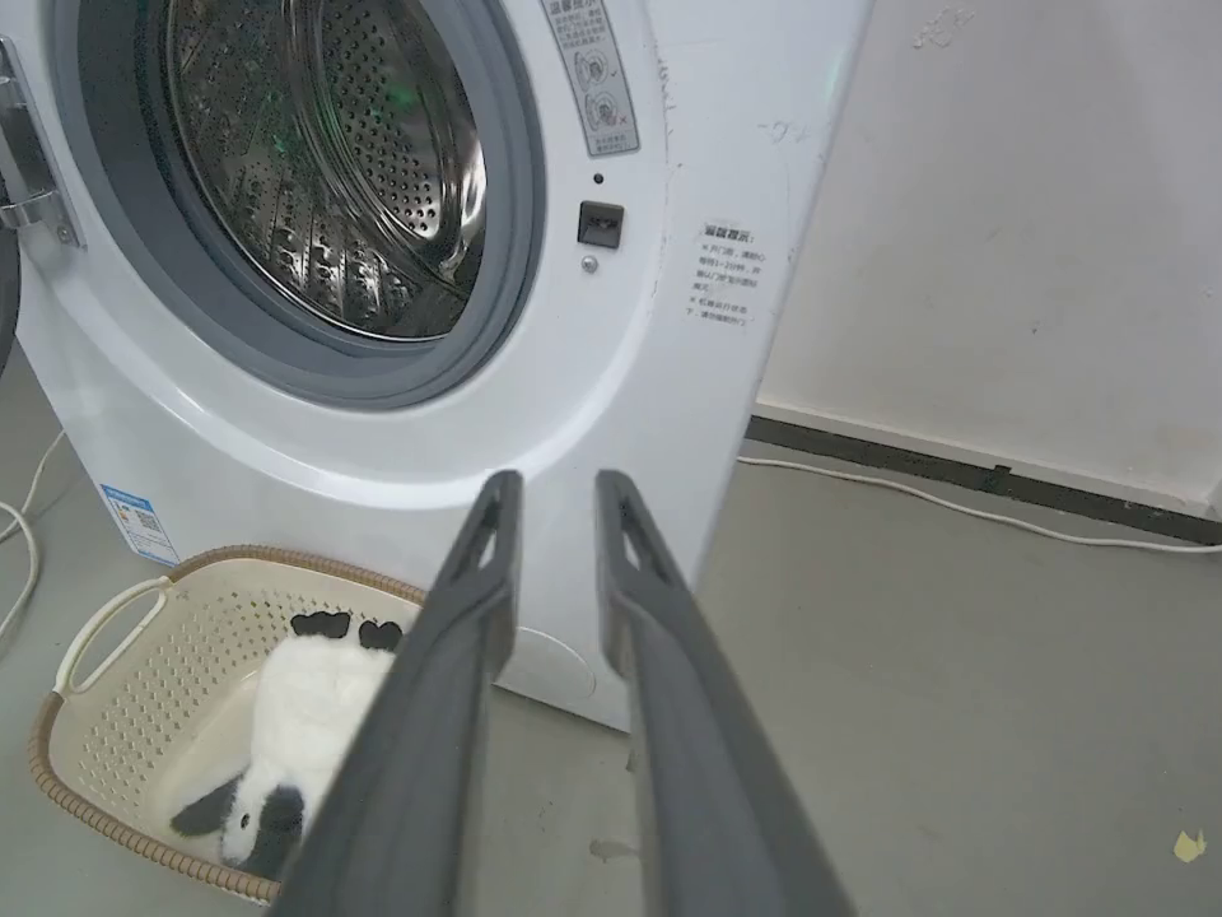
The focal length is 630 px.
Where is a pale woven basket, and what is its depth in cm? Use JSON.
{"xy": [124, 717], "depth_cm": 51.4}
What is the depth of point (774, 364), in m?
0.901
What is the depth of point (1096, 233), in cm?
67.2
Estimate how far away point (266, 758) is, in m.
0.476
